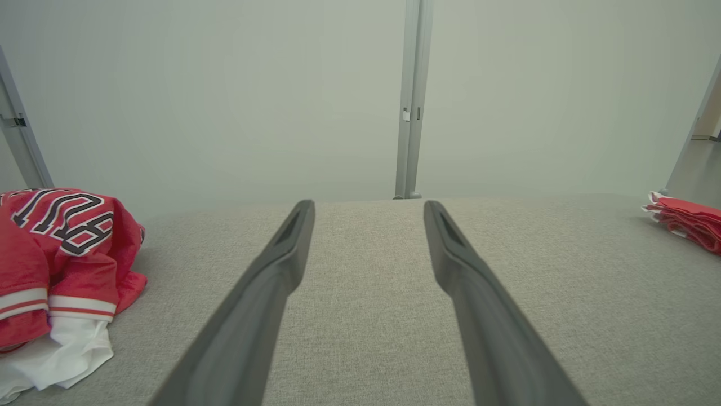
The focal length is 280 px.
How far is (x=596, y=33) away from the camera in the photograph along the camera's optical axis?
730mm

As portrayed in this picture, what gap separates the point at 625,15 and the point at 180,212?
1204 mm

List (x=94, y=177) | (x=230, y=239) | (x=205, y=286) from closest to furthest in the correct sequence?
1. (x=205, y=286)
2. (x=230, y=239)
3. (x=94, y=177)

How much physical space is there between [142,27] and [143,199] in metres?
0.453

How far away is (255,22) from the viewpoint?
0.645 metres

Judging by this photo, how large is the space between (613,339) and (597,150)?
869 mm

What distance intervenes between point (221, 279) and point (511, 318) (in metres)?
0.329

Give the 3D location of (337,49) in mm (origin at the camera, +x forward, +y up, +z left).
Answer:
(688, 363, 56)

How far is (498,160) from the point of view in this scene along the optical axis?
2.820 ft

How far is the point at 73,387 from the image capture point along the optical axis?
207 millimetres

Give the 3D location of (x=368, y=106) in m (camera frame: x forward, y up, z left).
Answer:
(0.750, 0.238, -0.022)

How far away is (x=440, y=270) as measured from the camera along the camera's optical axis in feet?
0.284

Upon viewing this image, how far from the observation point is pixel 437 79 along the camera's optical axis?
2.458 feet

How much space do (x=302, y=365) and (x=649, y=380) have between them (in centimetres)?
29.6

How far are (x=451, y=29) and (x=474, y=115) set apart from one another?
239 mm

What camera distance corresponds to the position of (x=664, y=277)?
32.3 cm

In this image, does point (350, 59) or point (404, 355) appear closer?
point (404, 355)

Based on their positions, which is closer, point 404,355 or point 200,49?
point 404,355

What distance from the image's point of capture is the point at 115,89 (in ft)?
2.176

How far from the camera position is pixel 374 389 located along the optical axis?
8.42 inches

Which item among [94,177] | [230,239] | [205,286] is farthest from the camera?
[94,177]

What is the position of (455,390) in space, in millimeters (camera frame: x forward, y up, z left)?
(213, -155, -75)

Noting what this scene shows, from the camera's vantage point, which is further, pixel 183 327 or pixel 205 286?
pixel 205 286
